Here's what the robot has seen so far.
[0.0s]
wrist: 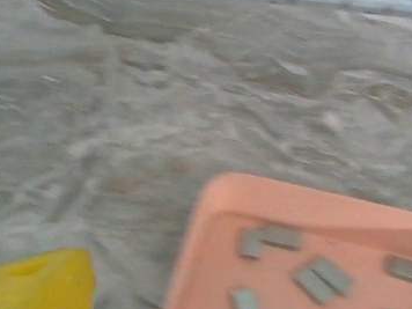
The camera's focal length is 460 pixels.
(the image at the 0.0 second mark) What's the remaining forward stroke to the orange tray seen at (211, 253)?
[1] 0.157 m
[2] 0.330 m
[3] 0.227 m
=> [1]
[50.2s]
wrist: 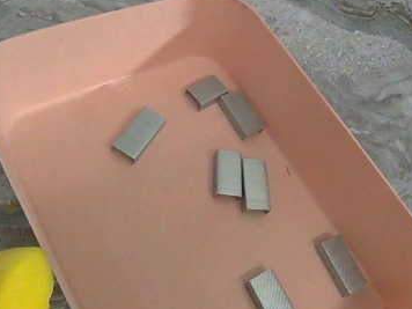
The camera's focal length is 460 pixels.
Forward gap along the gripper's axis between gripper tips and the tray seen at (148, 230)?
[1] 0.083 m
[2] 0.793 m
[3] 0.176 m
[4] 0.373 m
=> [1]
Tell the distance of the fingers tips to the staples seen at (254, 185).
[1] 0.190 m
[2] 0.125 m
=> [2]
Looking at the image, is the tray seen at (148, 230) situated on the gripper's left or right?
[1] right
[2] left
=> [2]
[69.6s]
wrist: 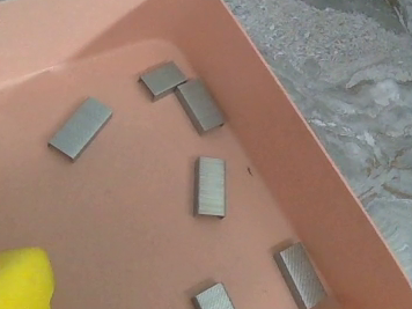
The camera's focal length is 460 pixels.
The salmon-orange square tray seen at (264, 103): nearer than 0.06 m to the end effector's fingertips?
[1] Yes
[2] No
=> [2]
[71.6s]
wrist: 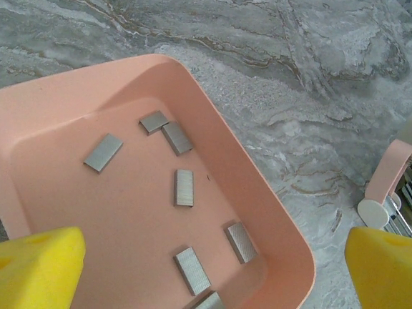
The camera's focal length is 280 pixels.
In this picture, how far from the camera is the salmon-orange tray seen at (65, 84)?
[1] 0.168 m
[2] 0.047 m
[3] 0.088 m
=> [1]
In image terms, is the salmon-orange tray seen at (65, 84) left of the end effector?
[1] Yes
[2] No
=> [1]
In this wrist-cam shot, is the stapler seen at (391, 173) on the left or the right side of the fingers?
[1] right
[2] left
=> [1]
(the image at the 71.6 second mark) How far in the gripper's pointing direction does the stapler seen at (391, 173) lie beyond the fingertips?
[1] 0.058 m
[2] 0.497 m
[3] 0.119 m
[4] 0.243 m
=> [3]
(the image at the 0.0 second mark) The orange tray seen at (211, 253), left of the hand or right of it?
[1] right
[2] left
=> [2]
